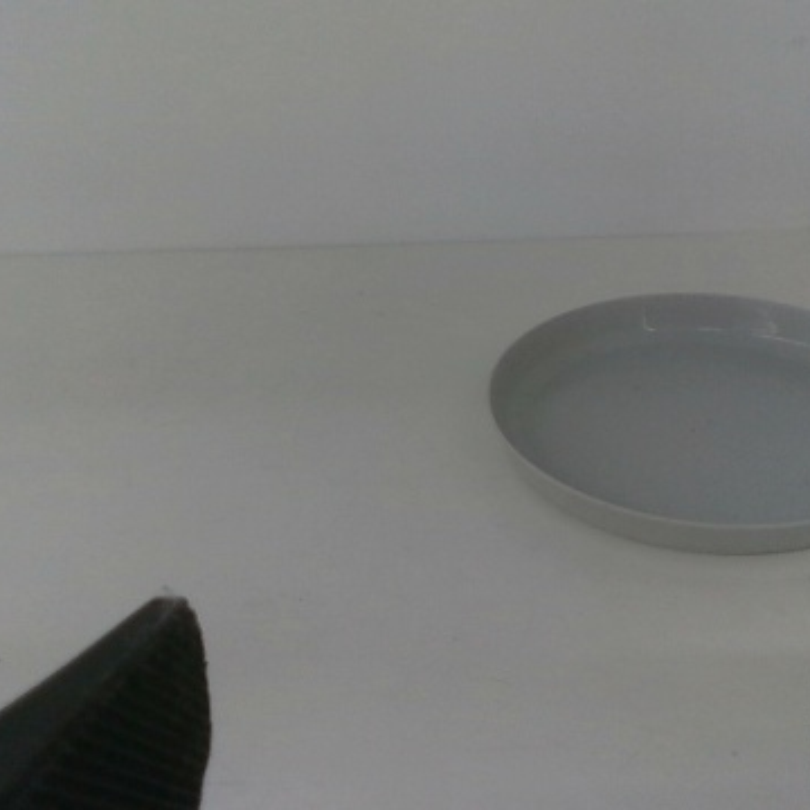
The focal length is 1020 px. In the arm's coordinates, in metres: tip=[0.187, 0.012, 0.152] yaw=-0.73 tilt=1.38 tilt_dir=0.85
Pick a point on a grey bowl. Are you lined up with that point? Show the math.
Grey bowl: pixel (714, 417)
Spot straight below the gripper: below the image
Offset right in the image ≈ 0.100 m
Offset up in the image ≈ 0.291 m
Image right, in the arm's axes = (cos(yaw), sin(yaw)) = (cos(-0.73), sin(-0.73)) = (0.745, -0.667)
Image up, in the arm's axes = (-sin(yaw), cos(yaw)) = (0.667, 0.745)
Move = offset right × image right + offset up × image up = 0.100 × (0.745, -0.667) + 0.291 × (0.667, 0.745) = (0.269, 0.150) m
New position = tip + move = (0.187, 0.012) + (0.269, 0.150) = (0.456, 0.162) m
Distance to move = √(0.269² + 0.150²) = 0.308 m
Lined up (within 0.02 m)? 0.308 ≥ 0.02, so no
